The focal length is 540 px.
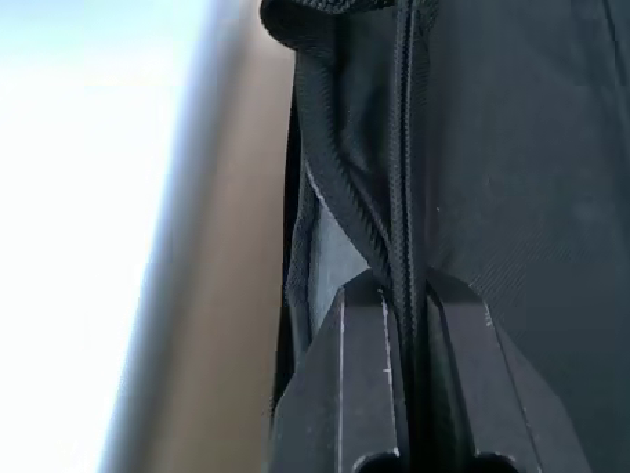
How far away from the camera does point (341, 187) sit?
0.097 m

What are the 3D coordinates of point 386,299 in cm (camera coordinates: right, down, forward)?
(1.0, 0.9, 7.7)

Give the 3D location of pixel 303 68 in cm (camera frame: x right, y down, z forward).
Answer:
(-0.2, -3.3, 10.7)

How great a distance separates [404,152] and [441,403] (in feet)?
0.124

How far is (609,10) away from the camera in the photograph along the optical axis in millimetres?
171

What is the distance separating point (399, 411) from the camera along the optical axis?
0.061 m

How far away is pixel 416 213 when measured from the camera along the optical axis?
7.9 centimetres

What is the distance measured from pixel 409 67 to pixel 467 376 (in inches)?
2.04

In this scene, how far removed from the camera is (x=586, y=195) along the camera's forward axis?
151 millimetres

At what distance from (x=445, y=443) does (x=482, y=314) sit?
1.8cm

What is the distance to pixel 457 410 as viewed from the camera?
6.2 cm

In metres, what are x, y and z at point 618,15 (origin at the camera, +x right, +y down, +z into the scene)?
(0.099, -0.072, 0.170)

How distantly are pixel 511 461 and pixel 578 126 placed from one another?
134 millimetres

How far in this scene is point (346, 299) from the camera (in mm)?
74

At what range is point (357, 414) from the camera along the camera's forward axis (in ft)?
0.199

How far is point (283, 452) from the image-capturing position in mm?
59

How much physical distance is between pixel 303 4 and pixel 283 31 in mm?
10

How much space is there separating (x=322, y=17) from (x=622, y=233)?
0.341ft
